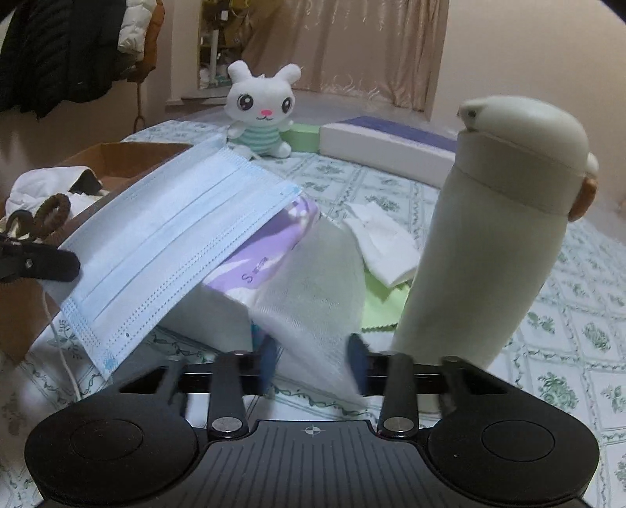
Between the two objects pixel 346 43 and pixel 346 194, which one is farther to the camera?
pixel 346 43

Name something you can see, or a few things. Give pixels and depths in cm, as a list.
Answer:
- cream bottle (497, 235): 9.8 cm
- mask (176, 242): 15.7 cm
- purple tissue pack (266, 250): 17.7 cm
- green cloth (385, 305): 23.6 cm
- folded white tissue (385, 242): 26.3 cm

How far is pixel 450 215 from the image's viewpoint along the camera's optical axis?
0.377 ft

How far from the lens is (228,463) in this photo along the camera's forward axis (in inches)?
1.72

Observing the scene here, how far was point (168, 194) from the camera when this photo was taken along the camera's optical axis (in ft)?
0.547

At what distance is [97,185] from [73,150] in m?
1.278

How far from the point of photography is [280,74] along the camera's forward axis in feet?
1.384

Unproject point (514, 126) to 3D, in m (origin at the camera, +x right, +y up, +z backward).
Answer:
(0.072, 0.051, -0.076)

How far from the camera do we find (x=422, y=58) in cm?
139.5

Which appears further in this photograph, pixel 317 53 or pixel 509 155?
pixel 317 53

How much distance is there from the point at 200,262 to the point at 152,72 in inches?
68.38

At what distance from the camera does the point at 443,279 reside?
125mm

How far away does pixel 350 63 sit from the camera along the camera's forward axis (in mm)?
1628

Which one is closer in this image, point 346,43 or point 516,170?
point 516,170

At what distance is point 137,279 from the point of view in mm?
141

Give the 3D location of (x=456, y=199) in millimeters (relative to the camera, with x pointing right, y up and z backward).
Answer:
(61, 30, -110)

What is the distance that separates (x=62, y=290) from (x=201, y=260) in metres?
0.087

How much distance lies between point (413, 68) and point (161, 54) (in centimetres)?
154.0
